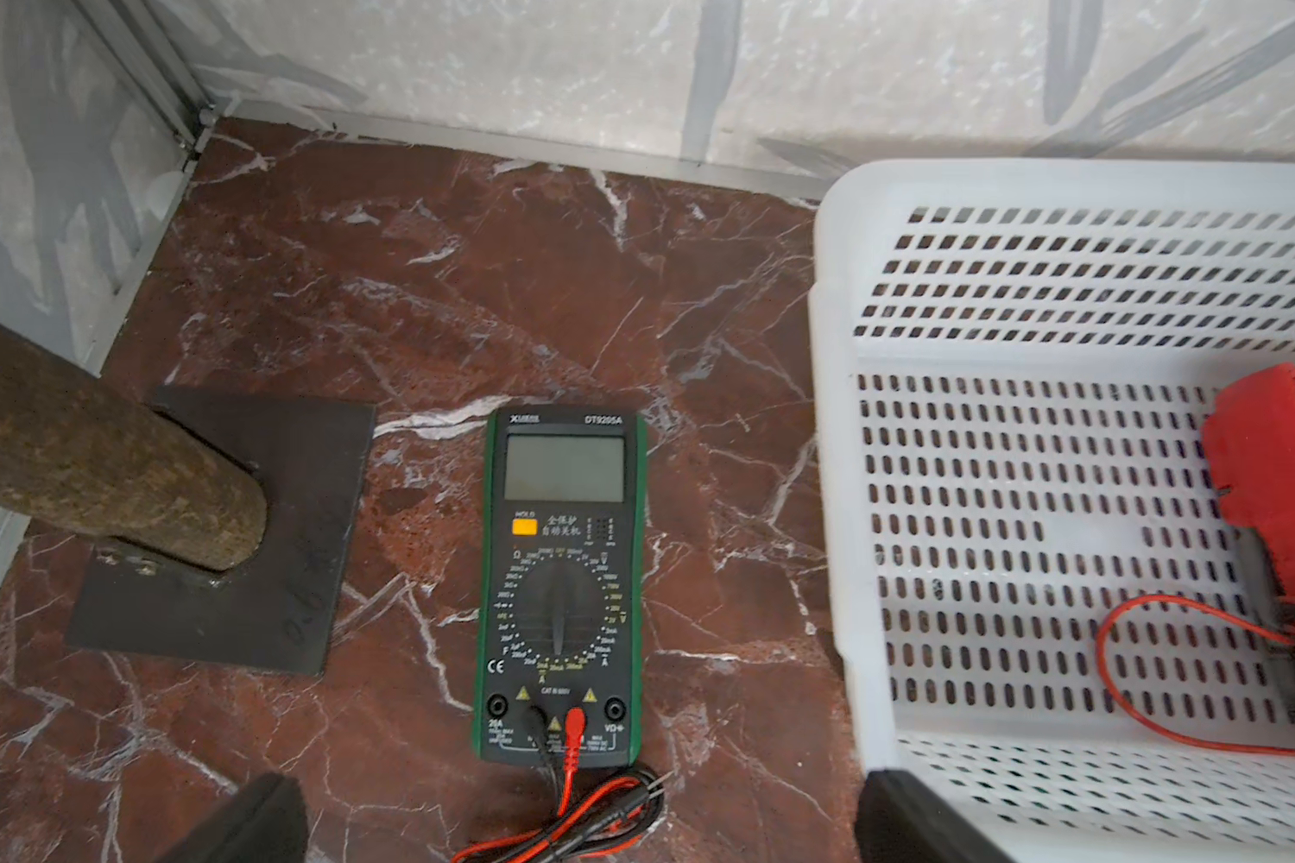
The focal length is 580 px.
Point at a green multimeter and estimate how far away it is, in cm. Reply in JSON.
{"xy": [562, 456], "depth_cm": 31.0}
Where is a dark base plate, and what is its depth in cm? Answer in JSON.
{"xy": [251, 618], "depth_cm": 31.0}
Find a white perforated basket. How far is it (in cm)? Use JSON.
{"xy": [1045, 305], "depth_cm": 31.1}
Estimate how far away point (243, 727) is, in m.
0.30
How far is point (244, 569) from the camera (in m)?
0.32
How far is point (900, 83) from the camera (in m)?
0.35
